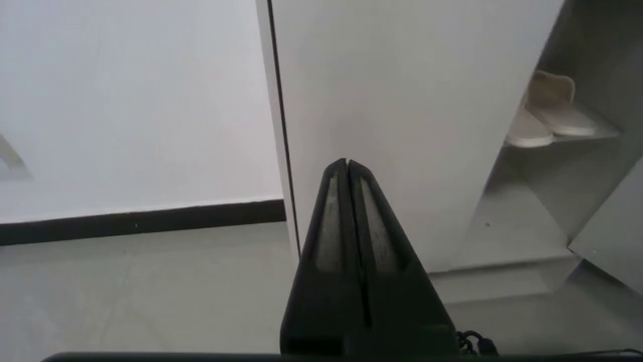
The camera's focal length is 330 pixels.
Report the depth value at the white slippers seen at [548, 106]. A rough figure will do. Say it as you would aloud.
four hundred fifty-five millimetres
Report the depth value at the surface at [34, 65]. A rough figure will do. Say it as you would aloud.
four hundred eighty-eight millimetres
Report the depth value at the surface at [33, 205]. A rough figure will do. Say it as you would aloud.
six hundred sixty-one millimetres
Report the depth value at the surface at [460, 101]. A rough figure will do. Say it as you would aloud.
two hundred ninety millimetres
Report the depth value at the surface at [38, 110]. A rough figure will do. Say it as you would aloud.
five hundred thirty-three millimetres
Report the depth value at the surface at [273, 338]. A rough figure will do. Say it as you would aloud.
five hundred fifty-seven millimetres
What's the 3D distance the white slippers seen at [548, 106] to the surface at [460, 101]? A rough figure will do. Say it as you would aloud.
two hundred fifty-six millimetres
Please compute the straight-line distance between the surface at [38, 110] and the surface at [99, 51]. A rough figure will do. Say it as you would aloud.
one hundred sixty millimetres
